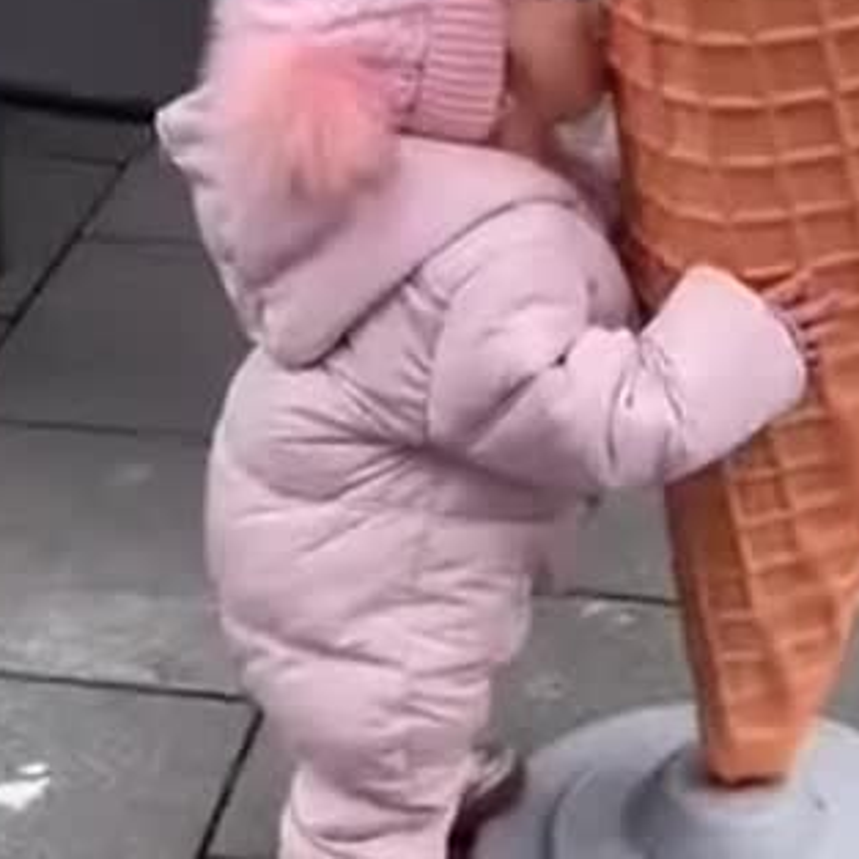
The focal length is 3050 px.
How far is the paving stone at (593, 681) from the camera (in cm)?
305.9
